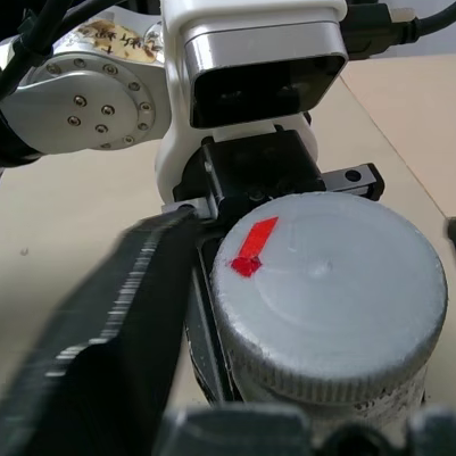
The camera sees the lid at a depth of 88 mm.
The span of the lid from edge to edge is 46 mm.
